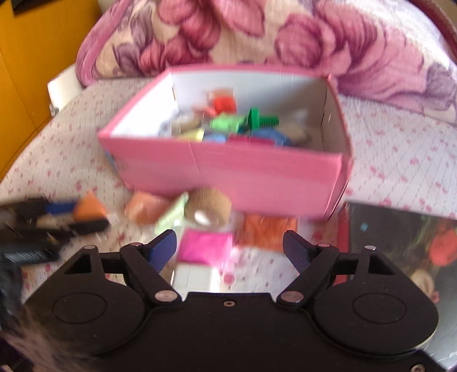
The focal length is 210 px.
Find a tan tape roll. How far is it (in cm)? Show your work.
Pixel: (208, 207)
Edge pixels: (186, 203), (231, 213)
Size in the image = √((231 - 186)² + (213 - 203)²) = 46 px
Actual size ≈ 5.1 cm
Distance from the camera = focal length × actual size / size in the image = 210 × 5.1 / 46 = 23.3 cm
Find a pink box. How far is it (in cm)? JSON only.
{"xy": [228, 172], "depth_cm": 20.1}
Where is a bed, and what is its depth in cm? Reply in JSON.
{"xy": [400, 160], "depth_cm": 27.8}
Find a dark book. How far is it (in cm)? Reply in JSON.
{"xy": [400, 229], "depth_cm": 17.5}
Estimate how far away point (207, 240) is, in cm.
22.2
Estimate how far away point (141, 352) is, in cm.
3.4
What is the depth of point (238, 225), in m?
0.24
